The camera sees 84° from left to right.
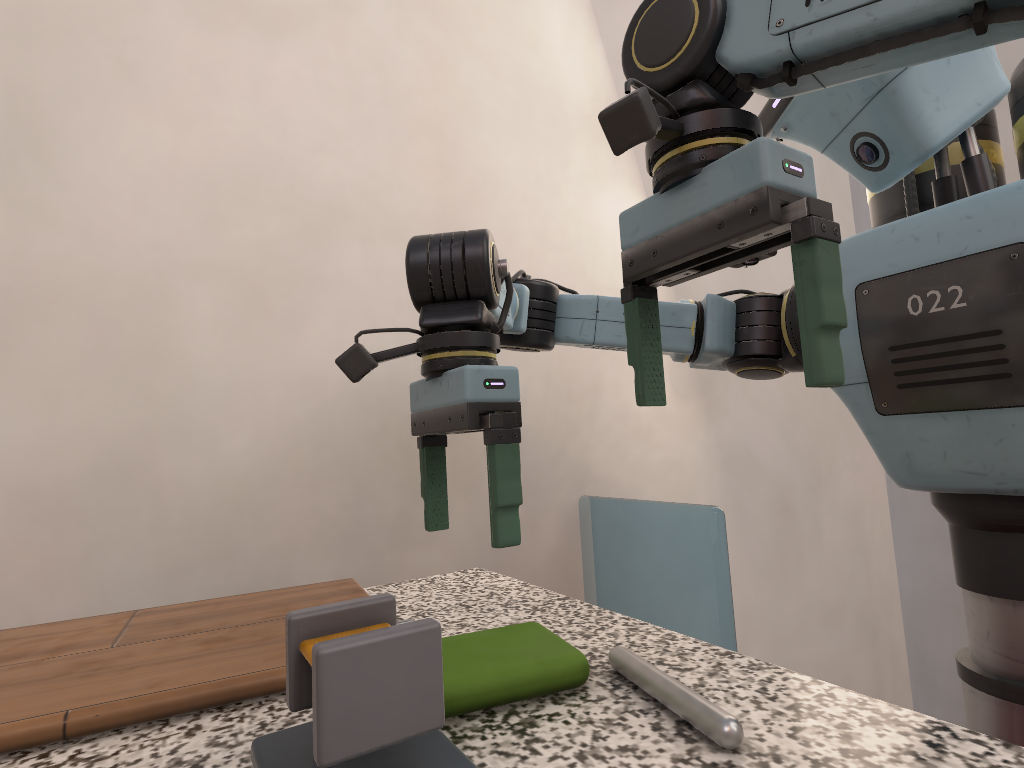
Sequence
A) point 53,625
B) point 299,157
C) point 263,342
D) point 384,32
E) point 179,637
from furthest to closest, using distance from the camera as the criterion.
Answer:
1. point 384,32
2. point 299,157
3. point 263,342
4. point 53,625
5. point 179,637

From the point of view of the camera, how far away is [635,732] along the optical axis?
347 mm

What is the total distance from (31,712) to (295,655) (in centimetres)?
23.8

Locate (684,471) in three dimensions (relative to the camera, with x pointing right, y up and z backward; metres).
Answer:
(0.394, -0.200, -1.286)

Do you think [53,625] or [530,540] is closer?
[53,625]

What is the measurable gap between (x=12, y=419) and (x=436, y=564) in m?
0.607

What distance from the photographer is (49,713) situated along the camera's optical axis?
1.236ft

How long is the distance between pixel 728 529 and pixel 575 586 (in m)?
0.467

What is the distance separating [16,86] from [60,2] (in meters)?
0.140

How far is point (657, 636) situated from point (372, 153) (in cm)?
86.6

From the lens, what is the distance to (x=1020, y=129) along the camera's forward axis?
0.622 metres

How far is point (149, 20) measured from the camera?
0.817 meters

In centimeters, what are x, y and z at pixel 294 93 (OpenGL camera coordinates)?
(-35.3, 47.2, -91.6)

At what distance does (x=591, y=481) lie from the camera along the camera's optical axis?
1.142 m

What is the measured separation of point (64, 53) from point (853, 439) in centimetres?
195.7

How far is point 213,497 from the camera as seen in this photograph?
789 millimetres

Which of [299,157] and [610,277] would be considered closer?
[299,157]

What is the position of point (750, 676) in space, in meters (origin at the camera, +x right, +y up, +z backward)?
(0.176, -0.216, -0.417)

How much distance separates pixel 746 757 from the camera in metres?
0.314

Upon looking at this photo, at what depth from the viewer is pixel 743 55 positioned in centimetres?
30.9

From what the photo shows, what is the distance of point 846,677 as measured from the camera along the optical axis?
1.519 m

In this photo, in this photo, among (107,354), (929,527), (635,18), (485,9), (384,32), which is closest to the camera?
(635,18)
